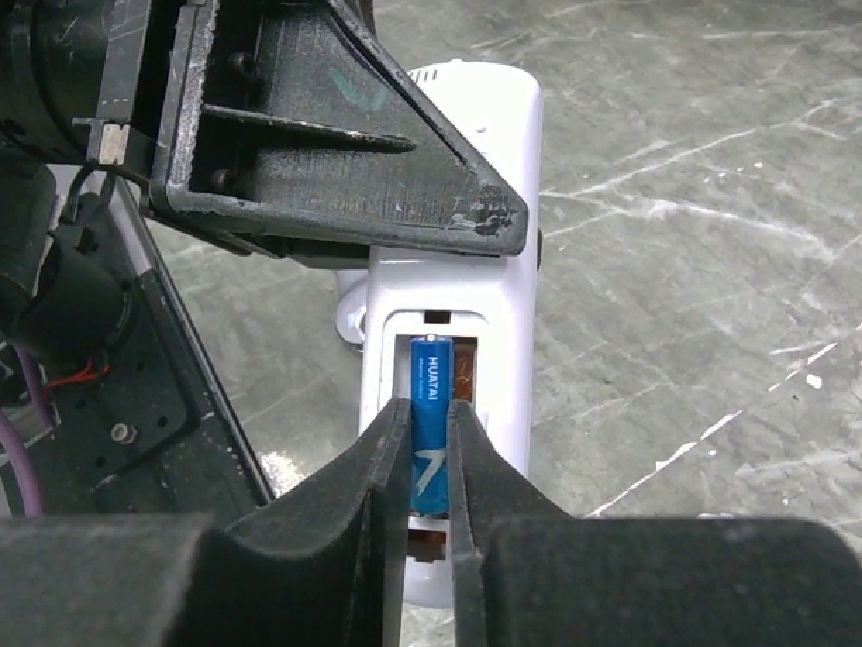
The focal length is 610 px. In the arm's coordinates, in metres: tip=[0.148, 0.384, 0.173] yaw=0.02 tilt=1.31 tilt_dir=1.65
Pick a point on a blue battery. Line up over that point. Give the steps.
Blue battery: pixel (431, 348)
Spot straight below the gripper: (508, 512)
Offset right in the picture ≈ 0.002 m
Offset up in the picture ≈ 0.012 m
Picture right, in the arm's axes = (cos(yaw), sin(yaw)) = (cos(0.02), sin(0.02)) = (1.000, 0.020)
Picture up, in the arm's axes = (-sin(yaw), cos(yaw)) = (-0.020, 1.000)
Move = offset right × picture right + offset up × picture up = 0.002 × (1.000, 0.020) + 0.012 × (-0.020, 1.000) = (0.002, 0.012) m
Target = tip + move = (0.148, 0.384) + (0.002, 0.012) = (0.150, 0.396) m
Length of the move = √(0.002² + 0.012²) = 0.012 m
Lined up to begin with (within 0.02 m)? 0.012 < 0.02, so yes
